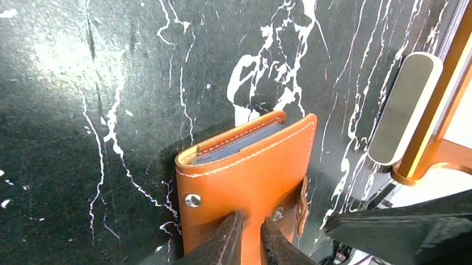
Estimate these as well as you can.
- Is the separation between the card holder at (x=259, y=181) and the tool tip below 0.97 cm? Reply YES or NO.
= NO.
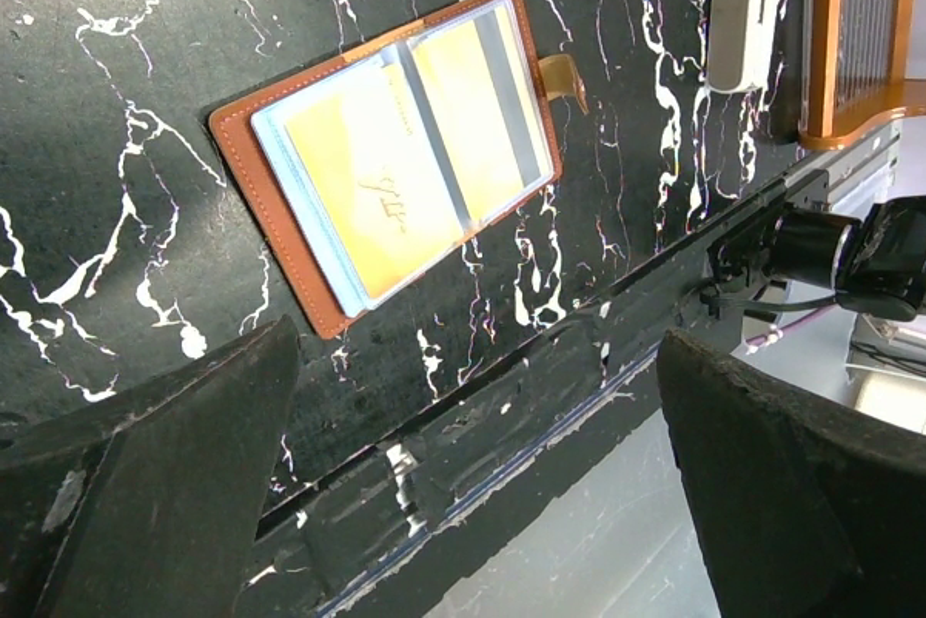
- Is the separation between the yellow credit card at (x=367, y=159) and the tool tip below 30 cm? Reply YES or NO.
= YES.
